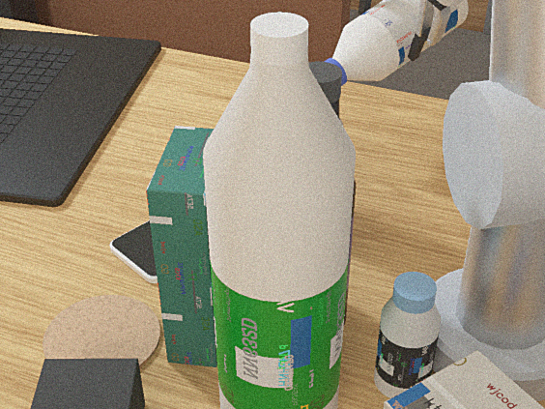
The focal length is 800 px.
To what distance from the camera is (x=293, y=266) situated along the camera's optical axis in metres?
0.461

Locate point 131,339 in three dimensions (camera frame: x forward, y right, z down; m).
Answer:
(0.657, -0.115, 0.111)

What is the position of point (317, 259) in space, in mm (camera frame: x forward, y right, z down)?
(465, 26, 32)

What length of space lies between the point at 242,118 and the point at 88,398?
24.1 cm

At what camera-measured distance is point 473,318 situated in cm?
60.8

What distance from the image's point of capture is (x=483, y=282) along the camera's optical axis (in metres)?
0.584

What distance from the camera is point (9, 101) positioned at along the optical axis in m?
0.949

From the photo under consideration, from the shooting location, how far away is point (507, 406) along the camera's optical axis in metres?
0.410

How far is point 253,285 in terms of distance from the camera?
473 mm

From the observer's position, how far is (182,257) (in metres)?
0.571

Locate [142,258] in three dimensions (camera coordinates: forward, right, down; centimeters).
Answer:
(73.1, -11.8, 4.9)

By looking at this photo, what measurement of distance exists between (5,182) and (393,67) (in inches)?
16.19

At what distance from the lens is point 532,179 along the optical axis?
49.2 centimetres

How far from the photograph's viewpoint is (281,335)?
494 millimetres
